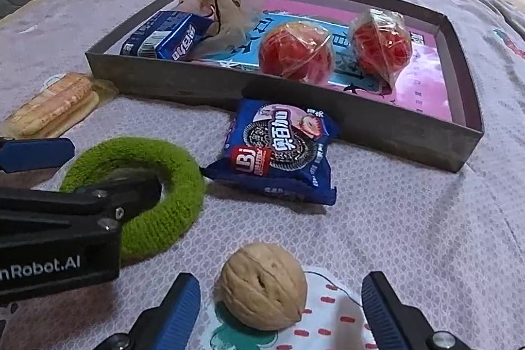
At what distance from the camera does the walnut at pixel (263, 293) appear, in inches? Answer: 4.2
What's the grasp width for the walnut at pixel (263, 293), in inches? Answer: 1.4
